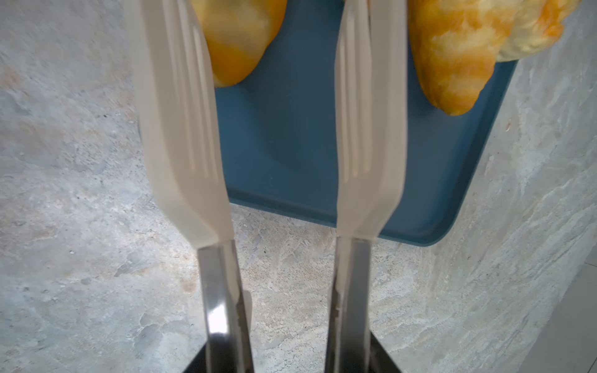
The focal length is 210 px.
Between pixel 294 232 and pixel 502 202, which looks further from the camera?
pixel 502 202

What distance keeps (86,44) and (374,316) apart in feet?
0.963

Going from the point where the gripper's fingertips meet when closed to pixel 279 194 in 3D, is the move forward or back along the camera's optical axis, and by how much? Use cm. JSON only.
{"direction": "forward", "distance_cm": 5.9}

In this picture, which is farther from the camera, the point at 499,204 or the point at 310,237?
the point at 499,204

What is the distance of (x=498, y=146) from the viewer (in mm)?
225

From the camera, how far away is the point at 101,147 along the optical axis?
0.120 meters

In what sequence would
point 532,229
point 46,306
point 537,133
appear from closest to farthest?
point 46,306
point 537,133
point 532,229

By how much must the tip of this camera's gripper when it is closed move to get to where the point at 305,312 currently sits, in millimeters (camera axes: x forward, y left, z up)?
(96, -18, -44)

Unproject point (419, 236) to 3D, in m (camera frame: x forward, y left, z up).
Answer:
(0.207, -0.130, -0.032)

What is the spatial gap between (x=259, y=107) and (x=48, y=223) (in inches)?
5.43

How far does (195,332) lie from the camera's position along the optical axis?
0.161 metres

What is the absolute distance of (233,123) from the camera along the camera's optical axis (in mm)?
134

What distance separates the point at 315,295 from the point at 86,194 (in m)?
0.178

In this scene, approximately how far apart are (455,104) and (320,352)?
0.766 ft

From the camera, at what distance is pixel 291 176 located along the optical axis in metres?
0.154

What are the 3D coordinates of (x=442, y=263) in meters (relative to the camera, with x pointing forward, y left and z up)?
(0.236, -0.175, -0.065)

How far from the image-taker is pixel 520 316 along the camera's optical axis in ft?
1.053

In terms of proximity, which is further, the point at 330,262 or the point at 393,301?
the point at 393,301

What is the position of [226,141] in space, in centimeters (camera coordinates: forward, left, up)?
(13.5, 4.0, 3.6)

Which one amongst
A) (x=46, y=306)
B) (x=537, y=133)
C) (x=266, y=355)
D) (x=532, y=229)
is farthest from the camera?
(x=532, y=229)

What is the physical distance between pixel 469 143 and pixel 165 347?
31.1 cm

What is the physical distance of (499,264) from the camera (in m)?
0.273

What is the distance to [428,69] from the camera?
15.4 centimetres

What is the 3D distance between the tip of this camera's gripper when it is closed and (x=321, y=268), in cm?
9.6

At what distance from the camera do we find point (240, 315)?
6.0 centimetres

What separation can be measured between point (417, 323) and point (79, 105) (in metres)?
0.346

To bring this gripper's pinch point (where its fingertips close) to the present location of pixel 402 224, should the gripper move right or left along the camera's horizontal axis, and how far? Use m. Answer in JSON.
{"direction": "right", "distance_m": 0.111}
